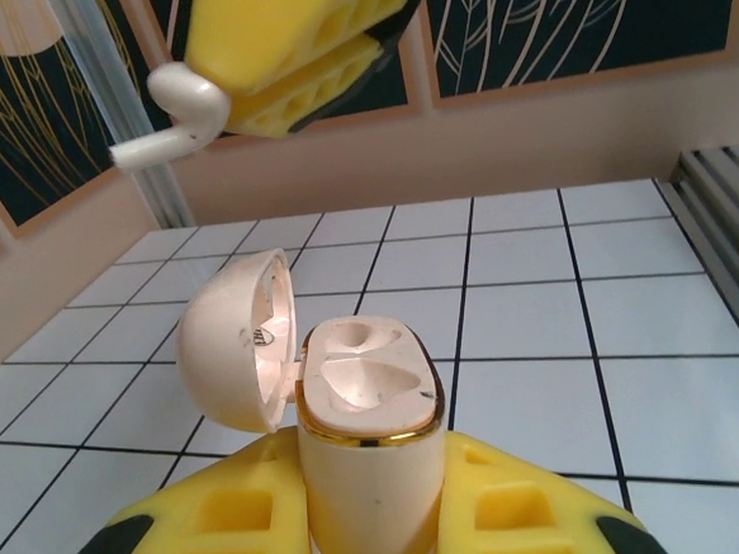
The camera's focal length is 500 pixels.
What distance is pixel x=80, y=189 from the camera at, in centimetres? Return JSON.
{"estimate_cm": 66.2}
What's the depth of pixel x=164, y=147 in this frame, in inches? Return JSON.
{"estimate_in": 4.3}
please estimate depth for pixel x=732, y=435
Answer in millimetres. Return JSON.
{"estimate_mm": 295}
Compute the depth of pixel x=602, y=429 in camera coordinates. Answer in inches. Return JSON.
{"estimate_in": 12.5}
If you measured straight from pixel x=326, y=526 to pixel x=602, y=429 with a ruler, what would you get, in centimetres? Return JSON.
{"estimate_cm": 29.7}
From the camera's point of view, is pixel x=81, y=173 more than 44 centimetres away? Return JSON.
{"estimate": true}
